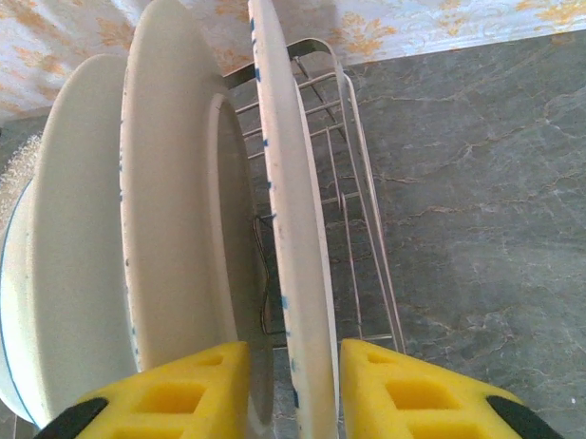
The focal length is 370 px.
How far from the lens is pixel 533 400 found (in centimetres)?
23.8

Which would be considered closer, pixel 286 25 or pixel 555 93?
pixel 555 93

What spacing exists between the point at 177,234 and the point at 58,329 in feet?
0.17

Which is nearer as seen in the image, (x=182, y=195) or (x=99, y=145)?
(x=182, y=195)

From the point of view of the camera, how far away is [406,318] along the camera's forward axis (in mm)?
282

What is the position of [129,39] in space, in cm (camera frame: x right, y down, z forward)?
(-15.8, -17.4, 35.5)

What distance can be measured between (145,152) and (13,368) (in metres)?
0.14

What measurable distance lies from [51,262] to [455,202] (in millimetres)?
261

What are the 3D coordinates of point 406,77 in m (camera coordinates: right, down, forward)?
(0.098, -0.122, 0.318)

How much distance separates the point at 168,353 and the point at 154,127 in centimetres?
5.6

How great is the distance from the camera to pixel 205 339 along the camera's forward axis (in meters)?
0.10

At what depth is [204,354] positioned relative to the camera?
81 mm

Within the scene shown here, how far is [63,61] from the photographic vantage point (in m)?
0.41

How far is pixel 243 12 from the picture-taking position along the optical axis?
11.73 inches

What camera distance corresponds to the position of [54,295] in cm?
11.2

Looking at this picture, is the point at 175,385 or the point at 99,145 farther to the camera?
the point at 99,145

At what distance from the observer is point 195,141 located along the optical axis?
0.12 m

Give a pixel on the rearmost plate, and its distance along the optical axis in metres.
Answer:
[303, 230], 0.081 metres
